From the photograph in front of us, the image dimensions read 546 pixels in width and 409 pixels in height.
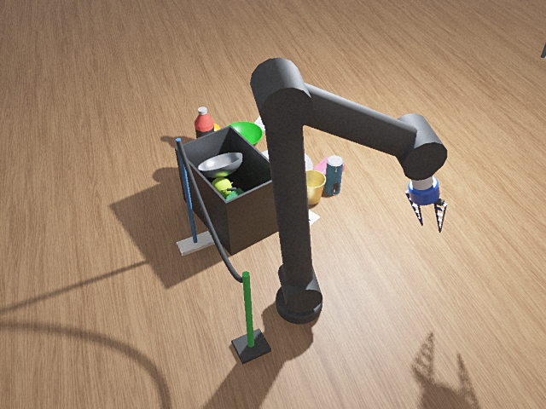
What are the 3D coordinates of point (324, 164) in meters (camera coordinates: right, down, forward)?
(0.179, -0.138, 1.835)

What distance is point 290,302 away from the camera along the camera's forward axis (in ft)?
4.41

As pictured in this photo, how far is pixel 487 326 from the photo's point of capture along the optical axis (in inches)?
55.02

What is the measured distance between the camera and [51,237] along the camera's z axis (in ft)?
5.39

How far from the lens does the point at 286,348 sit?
4.451 feet

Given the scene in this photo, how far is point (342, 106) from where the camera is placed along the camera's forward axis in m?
1.00

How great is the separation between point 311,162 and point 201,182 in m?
0.49

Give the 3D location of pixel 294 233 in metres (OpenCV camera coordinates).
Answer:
(0.049, 0.064, 1.189)

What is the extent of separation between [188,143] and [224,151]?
0.15 meters

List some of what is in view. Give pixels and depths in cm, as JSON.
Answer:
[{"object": "can", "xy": [333, 175], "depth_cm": 170.0}, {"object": "bowl", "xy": [219, 163], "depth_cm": 168.0}, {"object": "cup", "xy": [315, 181], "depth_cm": 175.1}]

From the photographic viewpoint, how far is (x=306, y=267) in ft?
4.23

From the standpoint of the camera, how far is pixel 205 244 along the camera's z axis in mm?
1597

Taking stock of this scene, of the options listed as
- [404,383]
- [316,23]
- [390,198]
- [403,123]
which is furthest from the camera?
[316,23]

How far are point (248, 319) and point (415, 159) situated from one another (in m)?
0.53

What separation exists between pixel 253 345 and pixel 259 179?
53.7 cm

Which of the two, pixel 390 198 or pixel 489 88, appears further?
pixel 489 88

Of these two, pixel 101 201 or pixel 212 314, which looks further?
pixel 101 201

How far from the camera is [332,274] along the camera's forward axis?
152.7 centimetres
